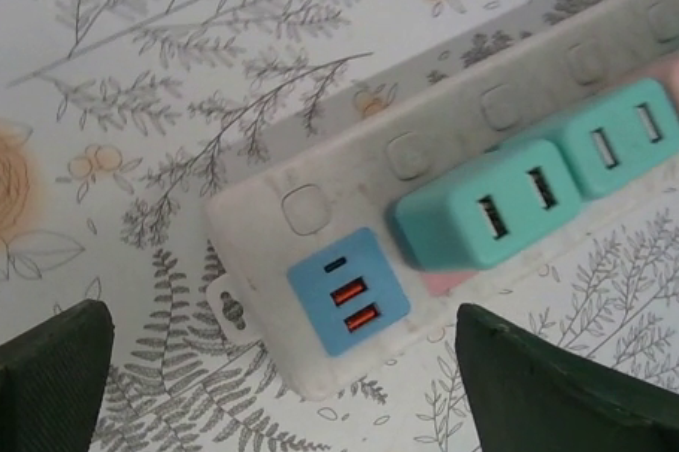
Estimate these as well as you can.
If a robot sorting these two by position mixed up its rule and ordered them left-to-right instead of right-to-left, which comes first, the blue USB block at pixel <346, 287> or the teal plug at pixel <621, 133>?
the blue USB block
Assuming grippers parked at each side edge of the image and the closer one picks things up, will the right gripper pick up the teal plug at pixel <621, 133>?
yes
